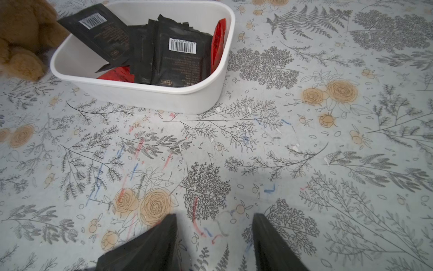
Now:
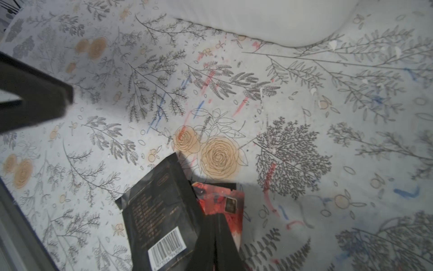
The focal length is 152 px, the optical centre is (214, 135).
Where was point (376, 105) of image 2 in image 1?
[246, 142]
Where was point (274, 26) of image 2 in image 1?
[176, 106]
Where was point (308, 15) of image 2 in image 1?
[191, 101]
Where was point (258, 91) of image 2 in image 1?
[178, 147]
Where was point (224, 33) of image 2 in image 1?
[147, 109]
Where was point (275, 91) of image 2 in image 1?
[189, 144]
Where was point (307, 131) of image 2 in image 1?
[213, 168]
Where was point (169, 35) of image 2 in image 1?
[101, 115]
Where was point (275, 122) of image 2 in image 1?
[192, 167]
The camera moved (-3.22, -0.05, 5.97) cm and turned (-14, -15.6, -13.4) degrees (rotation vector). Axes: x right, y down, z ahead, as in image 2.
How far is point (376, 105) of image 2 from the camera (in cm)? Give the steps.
In image 1: (246, 142)
Lens distortion: small
Without the rotation = (246, 142) rotated by (14, 15.6, 13.4) degrees = (295, 117)
Disparity in x = 295 - 376 = -81 px
Pixels from centre = 295 - 214 = 81 px
Depth = (focal length * move right - pixels from centre * move ahead) / disparity = (152 * (-3.22) - 81 * 5.97) / (-81) = (-489.44 - 483.57) / (-81) = -973.01 / (-81) = 12.0 cm
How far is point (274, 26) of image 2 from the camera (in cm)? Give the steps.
In image 1: (176, 106)
Lens distortion: small, but non-square pixels can throw off triangulation
Depth by eye: about 13.1 cm
